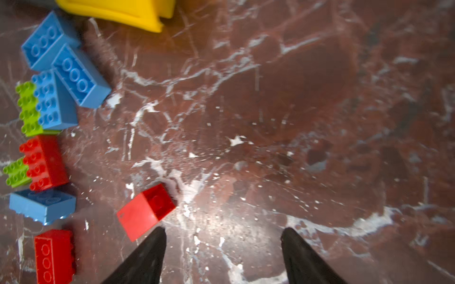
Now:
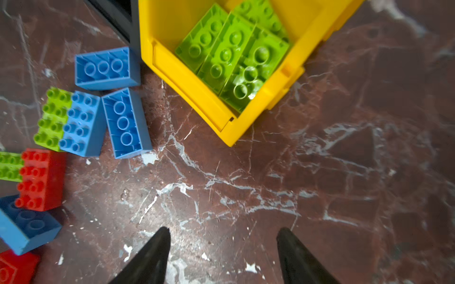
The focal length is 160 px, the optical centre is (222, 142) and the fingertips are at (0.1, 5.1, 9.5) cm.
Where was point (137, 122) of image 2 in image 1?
[84, 66]
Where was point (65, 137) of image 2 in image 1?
[41, 116]
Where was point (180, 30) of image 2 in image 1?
out of view
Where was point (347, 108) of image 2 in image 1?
out of view
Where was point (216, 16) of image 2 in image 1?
out of view
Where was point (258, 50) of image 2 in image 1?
out of view
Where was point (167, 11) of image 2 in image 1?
out of view
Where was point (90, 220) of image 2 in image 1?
[93, 180]
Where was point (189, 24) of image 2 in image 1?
out of view
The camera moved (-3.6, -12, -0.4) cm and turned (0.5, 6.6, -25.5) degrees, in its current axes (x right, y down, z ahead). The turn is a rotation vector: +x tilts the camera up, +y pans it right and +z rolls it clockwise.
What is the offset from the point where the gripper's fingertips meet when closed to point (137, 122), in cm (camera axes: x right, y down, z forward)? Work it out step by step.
Match in image 1: (84, 66)
Lens distortion: small
With the camera's turn undone = (84, 66) rotated by (-0.5, -6.6, 25.5) degrees = (103, -1)
Disparity in y = -1 − 122 = -123 px
Pixels from centre = -1 − 142 = -143 px
Depth = (focal length × move down − pixels from centre × move ahead) / disparity = (160 × (-12) − (-143) × (-0.4)) / (-123) = (-1920 − 57.2) / (-123) = -1977.2 / (-123) = 16.1 cm
Right of the camera ≈ -8.4 cm
Down from the camera ≈ -1.9 cm
From the fingertips = (right, down, depth) − fingertips = (-8.4, -1.9, 16.1) − (0.1, 5.1, 9.5) = (-8.5, -7.0, 6.6) cm
Would closing now pinch that exact spot? no
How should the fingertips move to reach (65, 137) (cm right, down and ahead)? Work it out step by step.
Match in image 1: (41, 116)
Lens distortion: small
With the camera's turn undone = (41, 116) rotated by (-0.5, -6.6, 25.5) degrees = (29, 23)
Disparity in y = 23 − 137 = -114 px
Pixels from centre = 23 − 142 = -119 px
Depth = (focal length × move down − pixels from centre × move ahead) / disparity = (160 × (-12) − (-119) × (-0.4)) / (-114) = (-1920 − 47.6) / (-114) = -1967.6 / (-114) = 17.3 cm
Right of the camera = (x − centre x) × depth / focal length = (65 − 222) × 17.3 / 160 = -17.0 cm
Down from the camera = (y − centre y) × depth / focal length = (137 − 142) × 17.3 / 160 = -0.5 cm
From the fingertips = (right, down, depth) − fingertips = (-17.0, -0.5, 17.3) − (0.1, 5.1, 9.5) = (-17.1, -5.6, 7.8) cm
Would closing now pinch that exact spot? no
